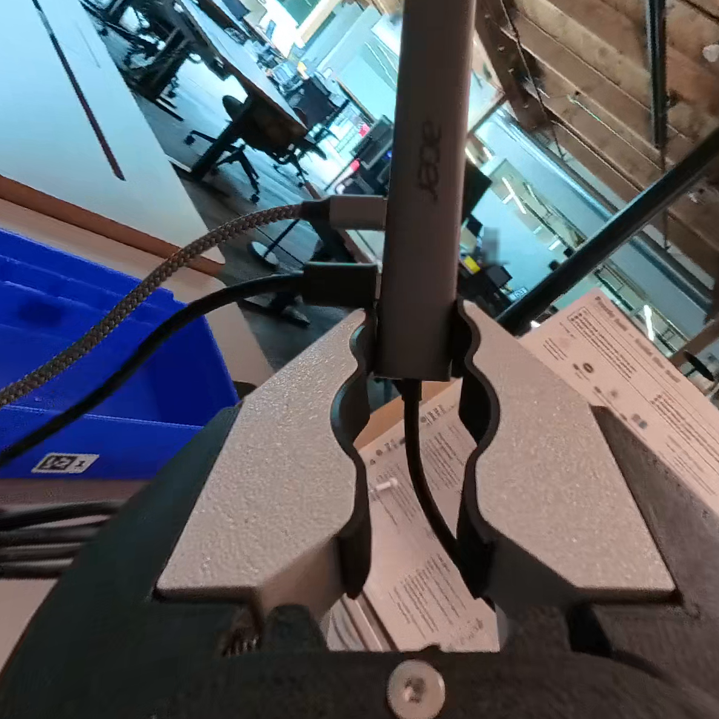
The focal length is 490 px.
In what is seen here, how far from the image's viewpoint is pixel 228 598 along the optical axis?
6.5 cm

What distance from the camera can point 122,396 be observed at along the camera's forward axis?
59.6cm

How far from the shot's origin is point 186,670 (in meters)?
0.057

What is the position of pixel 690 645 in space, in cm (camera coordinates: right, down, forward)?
(3.9, 3.4, 5.3)

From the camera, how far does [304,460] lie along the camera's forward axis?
0.273 ft

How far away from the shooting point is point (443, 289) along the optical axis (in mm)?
130

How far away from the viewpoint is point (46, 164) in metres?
0.780

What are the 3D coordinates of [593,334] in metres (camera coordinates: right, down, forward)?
(0.293, -0.031, 0.567)

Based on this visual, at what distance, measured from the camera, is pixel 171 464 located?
0.085m

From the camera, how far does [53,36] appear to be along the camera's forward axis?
1186mm

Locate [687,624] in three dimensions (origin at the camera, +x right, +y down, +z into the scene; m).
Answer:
(0.040, 0.032, 0.055)

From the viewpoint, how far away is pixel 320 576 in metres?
0.071
